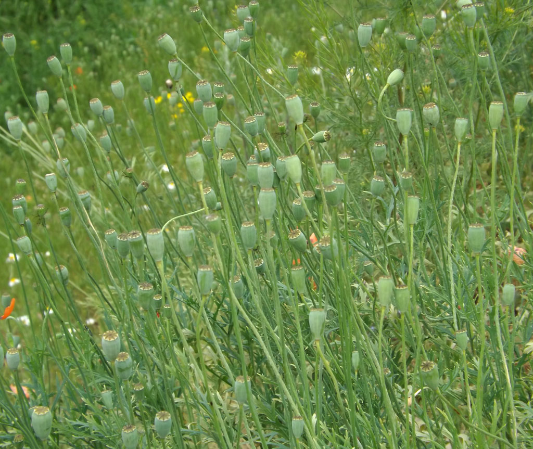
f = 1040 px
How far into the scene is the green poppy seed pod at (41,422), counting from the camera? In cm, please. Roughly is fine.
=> 58 cm
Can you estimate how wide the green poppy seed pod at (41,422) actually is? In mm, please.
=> 11 mm
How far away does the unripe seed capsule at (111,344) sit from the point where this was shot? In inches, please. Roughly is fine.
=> 22 in
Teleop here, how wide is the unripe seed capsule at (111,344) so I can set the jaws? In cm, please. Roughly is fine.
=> 1 cm
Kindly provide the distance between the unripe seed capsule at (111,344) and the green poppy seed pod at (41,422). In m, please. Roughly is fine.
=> 0.07 m
